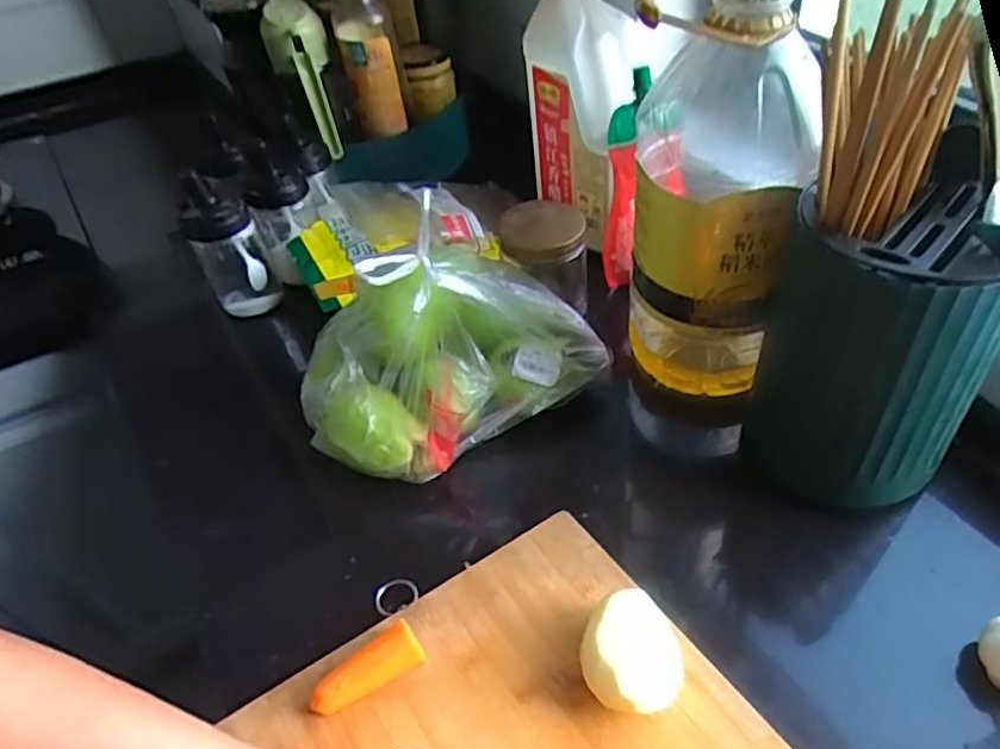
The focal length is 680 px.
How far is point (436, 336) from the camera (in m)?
0.470
